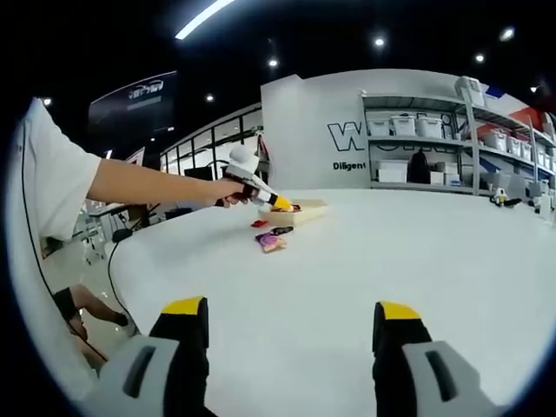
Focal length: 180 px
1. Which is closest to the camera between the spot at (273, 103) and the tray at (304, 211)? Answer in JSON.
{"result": "tray at (304, 211)"}
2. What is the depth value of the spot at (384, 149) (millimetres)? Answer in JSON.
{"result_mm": 2201}
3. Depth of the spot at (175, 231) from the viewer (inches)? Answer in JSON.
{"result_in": 19.4}
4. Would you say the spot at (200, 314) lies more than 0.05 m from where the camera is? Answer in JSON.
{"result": true}
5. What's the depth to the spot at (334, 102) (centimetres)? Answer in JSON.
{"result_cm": 230.3}
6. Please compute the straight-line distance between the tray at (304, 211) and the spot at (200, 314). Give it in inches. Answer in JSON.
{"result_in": 14.8}
